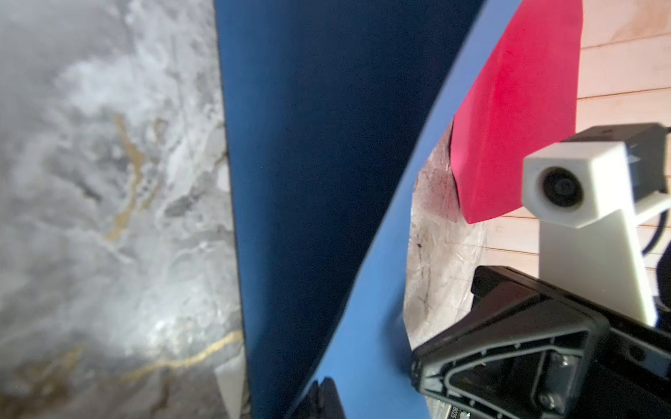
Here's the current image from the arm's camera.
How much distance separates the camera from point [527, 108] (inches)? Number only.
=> 11
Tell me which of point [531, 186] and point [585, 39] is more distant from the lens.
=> point [585, 39]
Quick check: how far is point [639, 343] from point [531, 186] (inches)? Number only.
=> 3
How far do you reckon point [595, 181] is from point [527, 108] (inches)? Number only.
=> 7
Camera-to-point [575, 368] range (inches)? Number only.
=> 5
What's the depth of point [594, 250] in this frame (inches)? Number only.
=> 6
